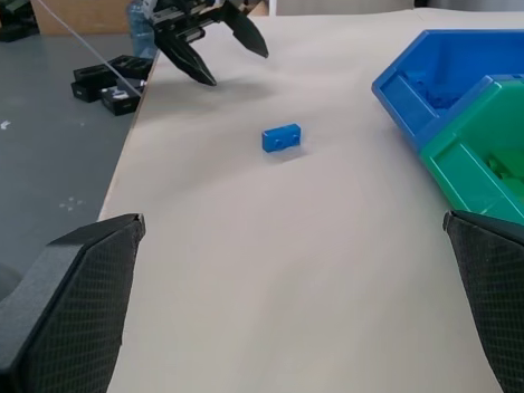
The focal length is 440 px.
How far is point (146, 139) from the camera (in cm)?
37.1
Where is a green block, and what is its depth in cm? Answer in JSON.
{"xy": [510, 163], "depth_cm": 27.4}
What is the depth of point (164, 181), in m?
0.32
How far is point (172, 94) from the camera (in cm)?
44.5
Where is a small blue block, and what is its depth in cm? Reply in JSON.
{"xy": [284, 137], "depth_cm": 34.9}
